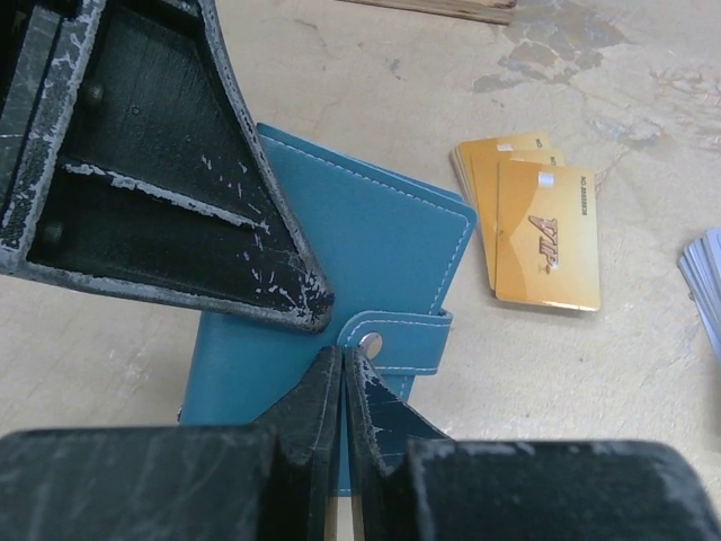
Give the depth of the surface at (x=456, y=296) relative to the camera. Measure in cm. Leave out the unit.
26.6

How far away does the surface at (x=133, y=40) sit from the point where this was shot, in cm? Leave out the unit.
10.3

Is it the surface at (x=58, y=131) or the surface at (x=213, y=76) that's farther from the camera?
surface at (x=213, y=76)

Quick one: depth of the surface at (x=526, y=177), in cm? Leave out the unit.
27.8

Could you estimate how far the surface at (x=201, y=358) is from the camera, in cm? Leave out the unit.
13.7

